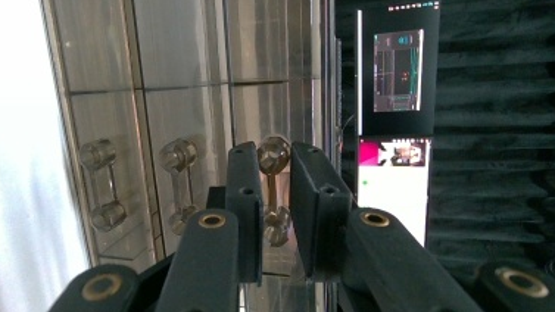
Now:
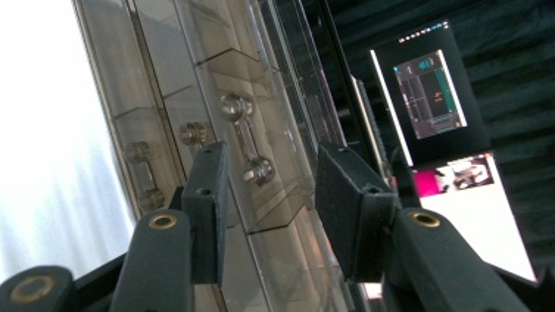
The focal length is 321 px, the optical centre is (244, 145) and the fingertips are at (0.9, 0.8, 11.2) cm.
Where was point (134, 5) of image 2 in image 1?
out of view
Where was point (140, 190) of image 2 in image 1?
[95, 205]
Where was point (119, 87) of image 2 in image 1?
[83, 55]
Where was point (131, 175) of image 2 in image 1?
[86, 185]
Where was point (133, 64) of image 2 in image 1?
[108, 24]
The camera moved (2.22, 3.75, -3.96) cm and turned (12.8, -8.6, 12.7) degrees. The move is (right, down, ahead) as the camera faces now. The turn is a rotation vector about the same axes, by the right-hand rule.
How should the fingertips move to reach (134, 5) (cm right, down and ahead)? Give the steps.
Same point in image 1: out of view, so can't triangulate
Depth ≈ 16.3 cm
Right of the camera = (x − centre x) × depth ÷ focal length = (134 − 244) × 16.3 ÷ 321 = -5.6 cm
Down from the camera = (y − centre y) × depth ÷ focal length = (5 − 145) × 16.3 ÷ 321 = -7.1 cm
From the fingertips = (right, down, depth) − fingertips = (-5.6, -7.1, 16.3) − (0.9, 0.8, 11.2) = (-6.5, -7.9, 5.1) cm
Is that point where the fingertips would close? no
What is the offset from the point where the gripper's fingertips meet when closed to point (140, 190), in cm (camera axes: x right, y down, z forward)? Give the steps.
Same point in image 1: (95, 205)
Lens distortion: small
Without the rotation = (95, 205) rotated by (-12.8, 8.6, -12.7) degrees = (166, 306)
Parallax in y = 306 − 190 = 116 px
Pixels from centre = 306 − 145 = 161 px
Depth = (focal length × move down − pixels from centre × move ahead) ÷ parallax = (321 × 3.75 − 161 × (-3.96)) ÷ 116 = (1203.75 − (-637.56)) ÷ 116 = 1841.31 ÷ 116 = 15.9 cm
Right of the camera = (x − centre x) × depth ÷ focal length = (140 − 244) × 15.9 ÷ 321 = -5.2 cm
Down from the camera = (y − centre y) × depth ÷ focal length = (190 − 145) × 15.9 ÷ 321 = 2.2 cm
From the fingertips = (right, down, depth) − fingertips = (-5.2, 2.2, 15.9) − (0.9, 0.8, 11.2) = (-6.1, 1.4, 4.7) cm
Is that point where the fingertips would close? no
